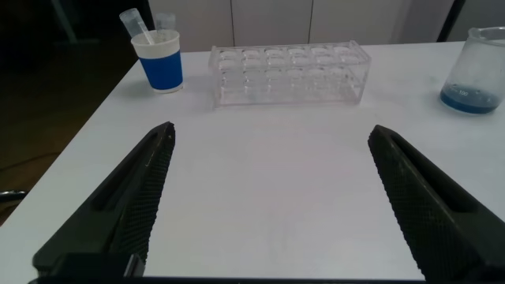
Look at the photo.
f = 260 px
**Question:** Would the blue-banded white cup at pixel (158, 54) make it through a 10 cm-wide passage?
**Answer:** Yep

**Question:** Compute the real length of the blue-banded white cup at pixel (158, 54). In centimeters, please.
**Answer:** 10.6 cm

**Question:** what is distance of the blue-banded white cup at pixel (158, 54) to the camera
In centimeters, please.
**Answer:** 40.6 cm

